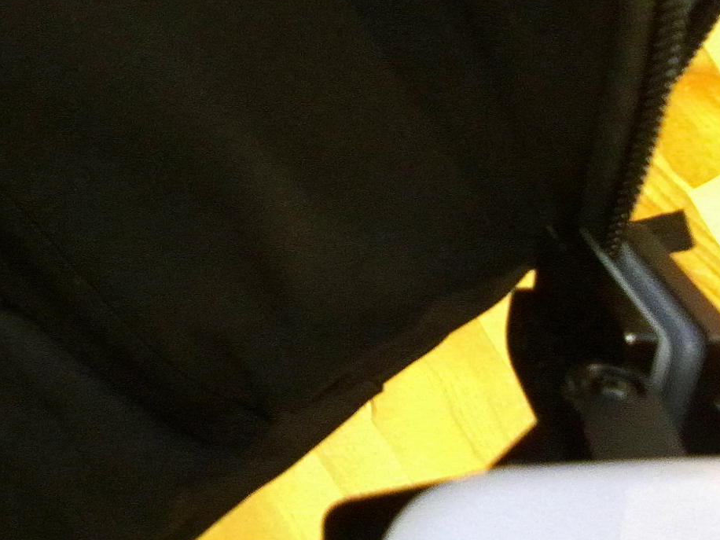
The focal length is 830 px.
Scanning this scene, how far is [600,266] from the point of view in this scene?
0.462 feet

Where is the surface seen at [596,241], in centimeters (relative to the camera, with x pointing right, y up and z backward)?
(4.1, 0.5, -14.9)

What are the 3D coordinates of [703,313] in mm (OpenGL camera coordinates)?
(52, -6, -133)

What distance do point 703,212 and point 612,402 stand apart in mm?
209

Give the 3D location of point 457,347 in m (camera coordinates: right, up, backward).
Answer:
(0.037, -0.029, -0.327)

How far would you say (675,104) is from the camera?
29.6 cm

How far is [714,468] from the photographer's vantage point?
8.6 centimetres

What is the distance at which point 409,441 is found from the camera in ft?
1.107

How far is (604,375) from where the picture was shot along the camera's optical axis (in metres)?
0.123

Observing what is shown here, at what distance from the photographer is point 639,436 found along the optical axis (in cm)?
11.1

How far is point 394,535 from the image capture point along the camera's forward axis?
0.265 ft

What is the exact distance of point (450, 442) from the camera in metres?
0.335

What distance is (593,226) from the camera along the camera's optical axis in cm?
14.4

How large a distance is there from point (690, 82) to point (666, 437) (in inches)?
8.47
